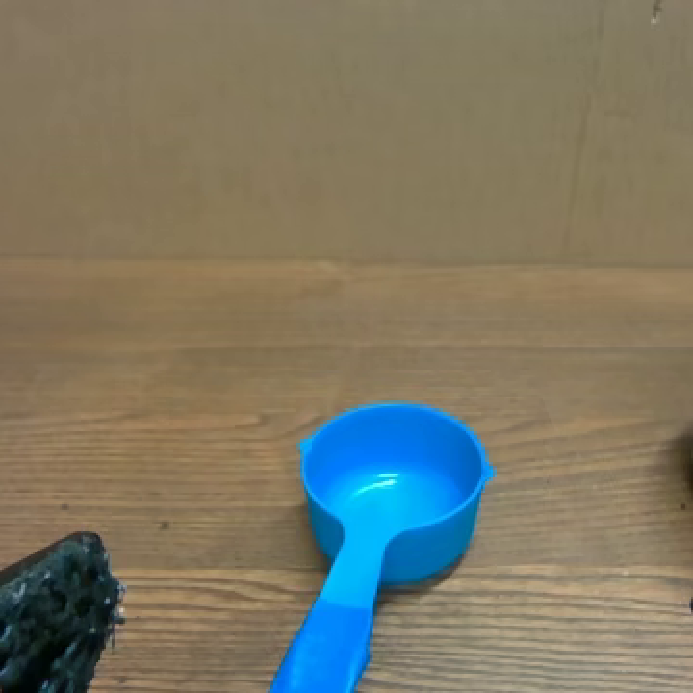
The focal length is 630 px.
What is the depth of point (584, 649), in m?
0.264
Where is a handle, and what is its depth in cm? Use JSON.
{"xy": [324, 665], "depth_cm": 20.4}
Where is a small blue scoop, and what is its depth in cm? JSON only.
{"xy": [395, 472], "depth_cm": 33.3}
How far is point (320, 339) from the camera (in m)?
0.481
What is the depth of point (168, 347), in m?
0.468
